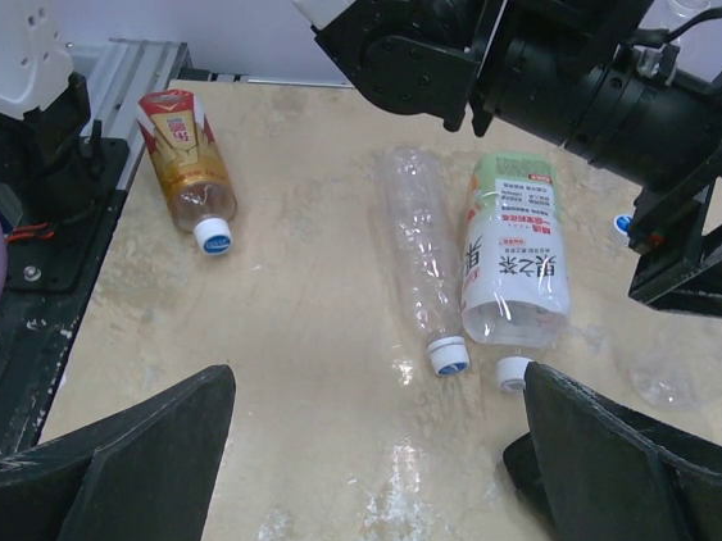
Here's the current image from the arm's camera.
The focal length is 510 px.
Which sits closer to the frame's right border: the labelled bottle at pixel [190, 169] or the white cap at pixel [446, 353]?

the white cap

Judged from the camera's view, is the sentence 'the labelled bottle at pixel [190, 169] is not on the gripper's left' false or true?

false

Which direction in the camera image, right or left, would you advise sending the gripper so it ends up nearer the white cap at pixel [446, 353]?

right

